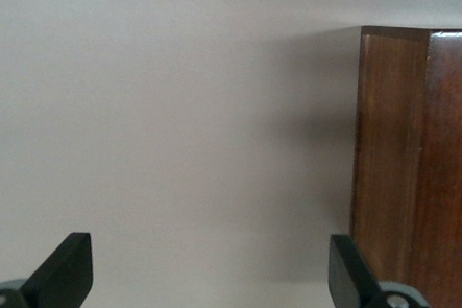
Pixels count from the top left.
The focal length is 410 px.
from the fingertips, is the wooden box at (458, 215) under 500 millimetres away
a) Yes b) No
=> a
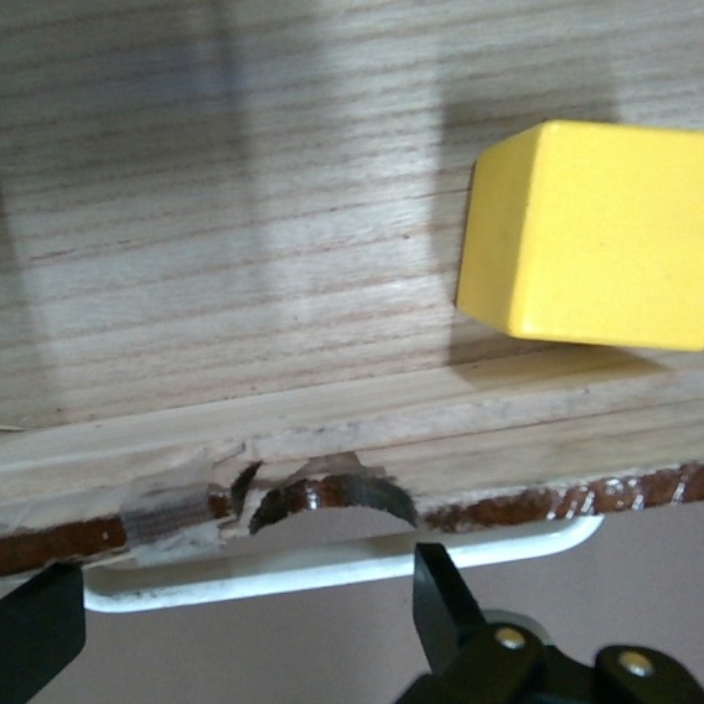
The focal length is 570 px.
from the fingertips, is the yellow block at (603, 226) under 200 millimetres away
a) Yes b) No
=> a
